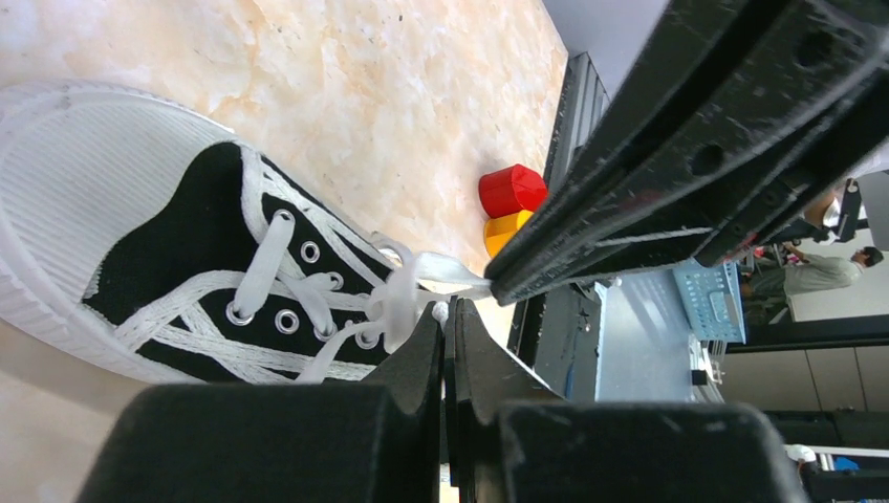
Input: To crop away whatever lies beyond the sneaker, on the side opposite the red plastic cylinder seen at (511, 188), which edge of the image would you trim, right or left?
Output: left
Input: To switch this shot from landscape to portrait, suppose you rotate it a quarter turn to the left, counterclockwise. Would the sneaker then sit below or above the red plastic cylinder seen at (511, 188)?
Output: below
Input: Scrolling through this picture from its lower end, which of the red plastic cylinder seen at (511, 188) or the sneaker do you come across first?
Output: the sneaker
